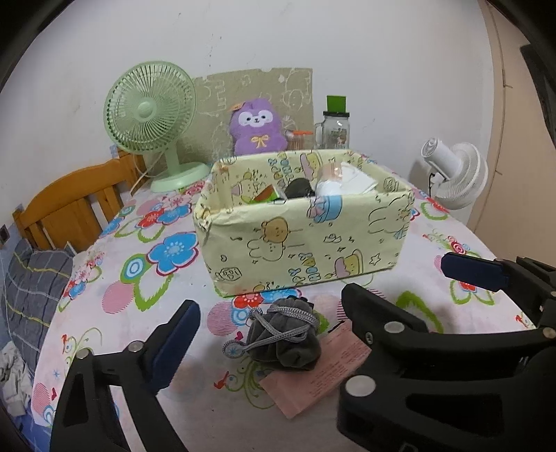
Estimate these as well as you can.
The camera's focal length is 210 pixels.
Length of the straight line joining the green fan @ <150, 107> and the point at <337, 67>? [mm] Answer in JSON.

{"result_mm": 548}

Is the camera more than 900 mm away from the purple plush toy @ <257, 128>? Answer in JSON.

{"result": false}

Distance of the white fan @ <456, 176> from the lens? [mm] Answer in JSON.

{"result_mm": 546}

Depth to the grey drawstring pouch @ <281, 340>, please. [mm] Answer in JSON.

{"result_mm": 130}

How far does the purple plush toy @ <257, 128> sit from the pale yellow fabric box @ <299, 250>? [mm] Answer in JSON.

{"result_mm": 426}

In this picture, how far from the camera is the green fan @ <150, 107>? [mm] Answer in JSON.

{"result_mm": 301}

